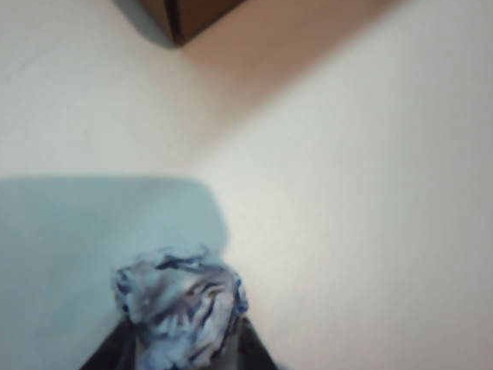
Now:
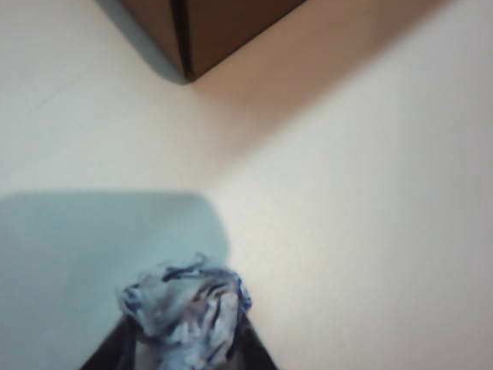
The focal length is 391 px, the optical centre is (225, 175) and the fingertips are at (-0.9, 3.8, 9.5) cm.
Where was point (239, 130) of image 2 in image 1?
[230, 100]
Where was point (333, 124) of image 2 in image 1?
[328, 97]
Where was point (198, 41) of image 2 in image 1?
out of view
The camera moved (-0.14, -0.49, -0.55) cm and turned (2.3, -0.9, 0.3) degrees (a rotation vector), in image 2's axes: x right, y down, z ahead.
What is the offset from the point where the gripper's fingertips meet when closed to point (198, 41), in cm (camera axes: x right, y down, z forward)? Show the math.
In image 1: out of view, so can't triangulate
Depth ≈ 11.5 cm
Right of the camera = (x - centre x) × depth / focal length = (198 - 225) × 11.5 / 391 = -0.8 cm
Down from the camera = (y - centre y) × depth / focal length = (41 - 175) × 11.5 / 391 = -3.9 cm
From the fingertips = (right, down, depth) - fingertips = (-0.8, -3.9, 11.5) - (-0.9, 3.8, 9.5) = (0.1, -7.7, 2.0) cm
Between the fingers? no
